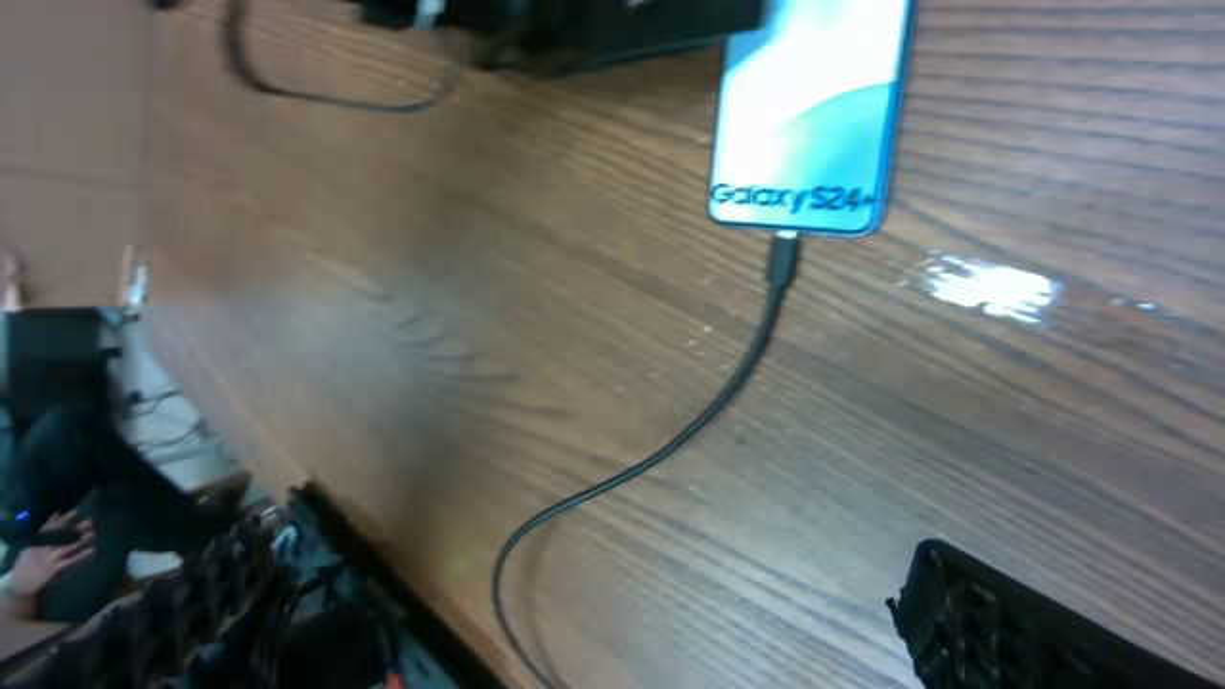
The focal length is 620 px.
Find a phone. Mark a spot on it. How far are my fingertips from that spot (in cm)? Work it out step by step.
Where the fingertips would meet: at (605, 570), depth ≈ 9.5 cm
Phone: at (814, 67), depth ≈ 24.5 cm
Forward = object depth − fingertip depth = 24.5 − 9.5 = 15.0 cm
Right of the fingertips ≈ 8.2 cm
Down from the fingertips ≈ -14.3 cm
Straight-line distance = √(forward² + right² + down²) = √(15.0² + 8.2² + (-14.3)²) = 22.3 cm
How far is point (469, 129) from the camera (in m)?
0.38
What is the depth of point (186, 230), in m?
0.64
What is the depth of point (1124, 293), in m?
0.20
